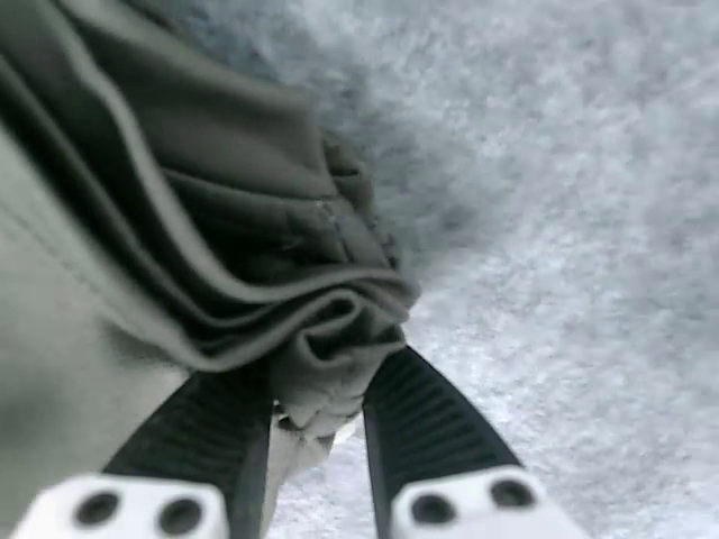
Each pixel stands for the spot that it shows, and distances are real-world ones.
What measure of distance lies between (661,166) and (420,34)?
5.1cm

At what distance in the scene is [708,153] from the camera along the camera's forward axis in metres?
0.092

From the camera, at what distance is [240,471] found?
0.084 meters

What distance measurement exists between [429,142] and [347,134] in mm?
14

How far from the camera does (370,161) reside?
92 millimetres

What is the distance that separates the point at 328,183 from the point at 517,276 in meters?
0.045

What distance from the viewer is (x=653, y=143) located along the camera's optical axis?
91mm

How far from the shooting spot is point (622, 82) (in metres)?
0.084

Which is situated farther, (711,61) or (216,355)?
(216,355)

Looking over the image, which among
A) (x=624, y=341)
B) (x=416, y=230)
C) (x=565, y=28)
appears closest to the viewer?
(x=565, y=28)

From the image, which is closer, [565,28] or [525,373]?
[565,28]

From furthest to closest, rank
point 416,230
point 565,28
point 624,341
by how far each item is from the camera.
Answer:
point 624,341, point 416,230, point 565,28

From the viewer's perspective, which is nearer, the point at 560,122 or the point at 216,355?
the point at 560,122

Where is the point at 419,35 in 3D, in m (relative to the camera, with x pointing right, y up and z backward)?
(0.010, 0.035, -0.078)

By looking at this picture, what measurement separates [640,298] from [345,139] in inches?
2.94

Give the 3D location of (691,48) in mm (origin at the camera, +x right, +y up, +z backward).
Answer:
(53, 34, -80)

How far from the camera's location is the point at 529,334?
0.120 metres

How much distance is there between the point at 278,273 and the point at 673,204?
3.10 inches

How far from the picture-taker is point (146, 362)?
4.74 inches

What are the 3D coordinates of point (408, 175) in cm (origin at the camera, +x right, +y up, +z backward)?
(1.0, 1.6, -9.3)

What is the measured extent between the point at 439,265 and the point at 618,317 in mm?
45

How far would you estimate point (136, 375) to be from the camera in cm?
12.3

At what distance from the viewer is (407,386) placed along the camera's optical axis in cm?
10.4
